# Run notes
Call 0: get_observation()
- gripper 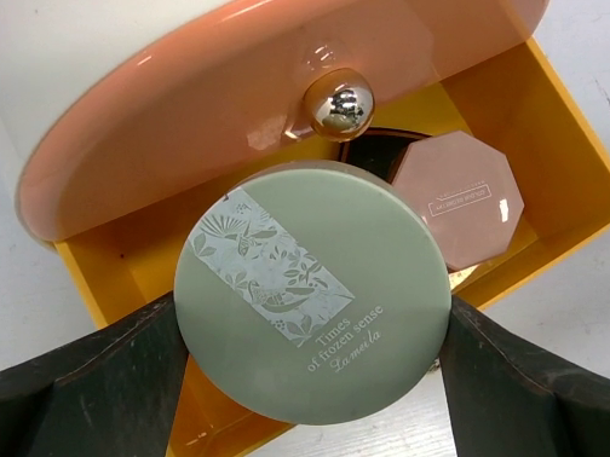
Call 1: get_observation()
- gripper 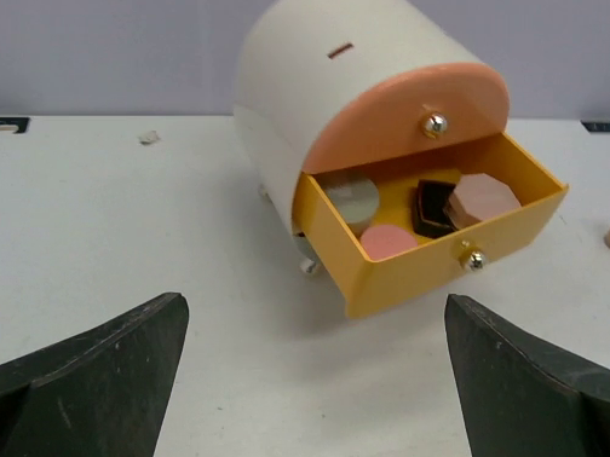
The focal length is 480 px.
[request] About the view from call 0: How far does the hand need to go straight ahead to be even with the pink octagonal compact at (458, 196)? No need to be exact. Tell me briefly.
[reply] 3 inches ahead.
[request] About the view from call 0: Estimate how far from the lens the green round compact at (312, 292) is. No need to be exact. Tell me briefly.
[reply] Roughly 5 inches.
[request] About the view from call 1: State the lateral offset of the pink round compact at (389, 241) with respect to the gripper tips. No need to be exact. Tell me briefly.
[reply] For the pink round compact at (389, 241): 2 inches right.
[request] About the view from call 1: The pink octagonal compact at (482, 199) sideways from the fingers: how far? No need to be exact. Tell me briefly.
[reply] Should be 6 inches right.
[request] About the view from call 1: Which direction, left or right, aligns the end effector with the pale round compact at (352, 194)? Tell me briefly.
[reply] Going by the photo, right.
